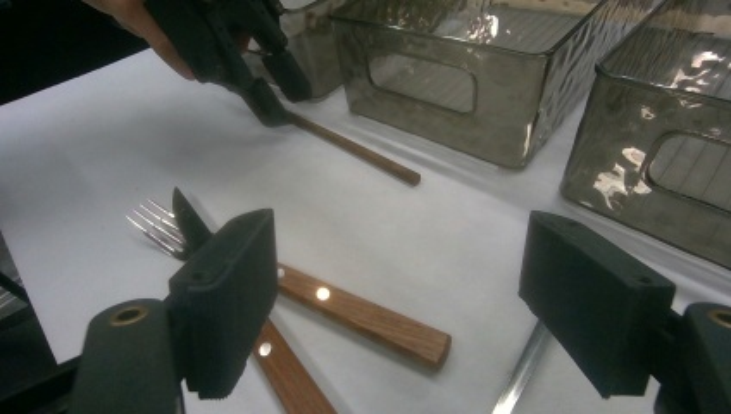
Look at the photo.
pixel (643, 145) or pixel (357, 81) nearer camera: pixel (643, 145)
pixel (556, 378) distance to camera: 151 mm
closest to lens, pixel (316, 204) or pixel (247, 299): pixel (247, 299)
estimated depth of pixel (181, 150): 303 mm
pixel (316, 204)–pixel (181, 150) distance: 141 mm
